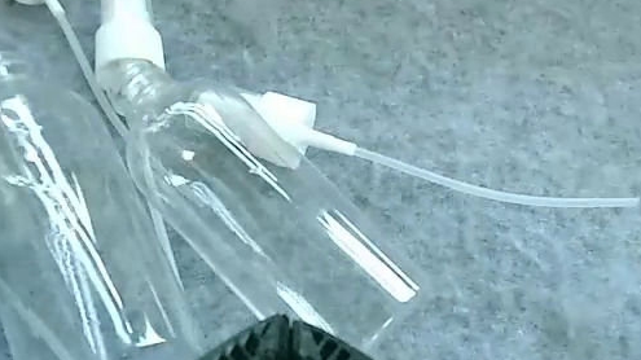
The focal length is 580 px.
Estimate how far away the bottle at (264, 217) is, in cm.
19.1
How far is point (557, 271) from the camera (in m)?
0.201
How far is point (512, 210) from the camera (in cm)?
21.0
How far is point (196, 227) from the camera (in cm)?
18.6
